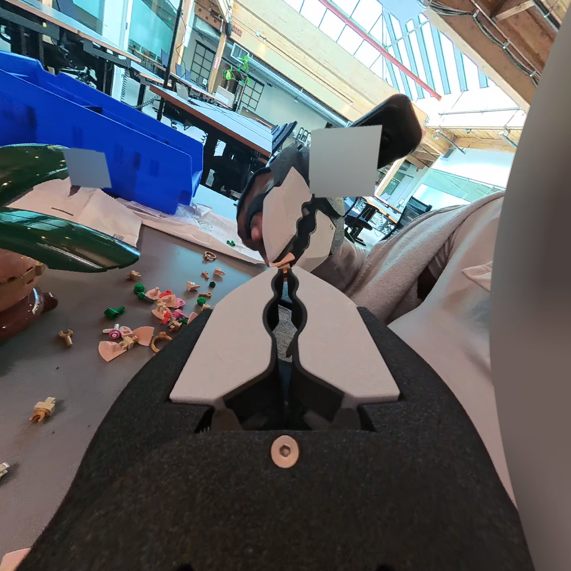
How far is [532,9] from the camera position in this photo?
2.868 m

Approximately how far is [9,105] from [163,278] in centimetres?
27.9

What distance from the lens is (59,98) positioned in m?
0.289

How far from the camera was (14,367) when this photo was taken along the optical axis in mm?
155

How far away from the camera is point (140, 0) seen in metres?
4.867

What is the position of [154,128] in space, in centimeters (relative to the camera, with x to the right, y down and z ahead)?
(-26.8, -32.0, 48.9)

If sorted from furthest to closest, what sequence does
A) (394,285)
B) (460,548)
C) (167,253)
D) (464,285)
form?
(167,253)
(394,285)
(464,285)
(460,548)

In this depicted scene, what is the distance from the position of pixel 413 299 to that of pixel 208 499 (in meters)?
0.334

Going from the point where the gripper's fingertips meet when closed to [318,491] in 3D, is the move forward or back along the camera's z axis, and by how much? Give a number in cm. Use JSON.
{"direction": "back", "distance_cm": 10.0}

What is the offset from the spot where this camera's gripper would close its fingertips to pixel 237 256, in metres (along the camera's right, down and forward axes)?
(-0.079, -0.039, 0.251)

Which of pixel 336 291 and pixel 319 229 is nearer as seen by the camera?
pixel 336 291

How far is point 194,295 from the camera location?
287 mm

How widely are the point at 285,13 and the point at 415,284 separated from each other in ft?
23.635

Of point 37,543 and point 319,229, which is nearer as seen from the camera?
point 37,543

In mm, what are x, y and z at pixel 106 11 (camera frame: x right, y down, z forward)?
(-3463, -5288, 4623)

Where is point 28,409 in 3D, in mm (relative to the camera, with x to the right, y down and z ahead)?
(-153, 74, 143)

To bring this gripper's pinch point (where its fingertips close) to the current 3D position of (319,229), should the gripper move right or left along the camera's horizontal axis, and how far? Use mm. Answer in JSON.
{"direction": "right", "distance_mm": 27}

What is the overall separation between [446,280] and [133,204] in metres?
0.446

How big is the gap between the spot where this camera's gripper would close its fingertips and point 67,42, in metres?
3.938

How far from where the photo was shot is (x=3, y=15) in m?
1.534

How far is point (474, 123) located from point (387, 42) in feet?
7.986

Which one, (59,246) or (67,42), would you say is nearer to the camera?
(59,246)

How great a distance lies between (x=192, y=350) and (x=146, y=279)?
0.764 ft

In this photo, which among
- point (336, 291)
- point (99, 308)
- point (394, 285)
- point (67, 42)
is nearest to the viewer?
point (336, 291)

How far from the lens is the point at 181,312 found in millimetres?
241

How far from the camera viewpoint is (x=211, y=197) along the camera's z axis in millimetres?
577

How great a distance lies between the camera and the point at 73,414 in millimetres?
150
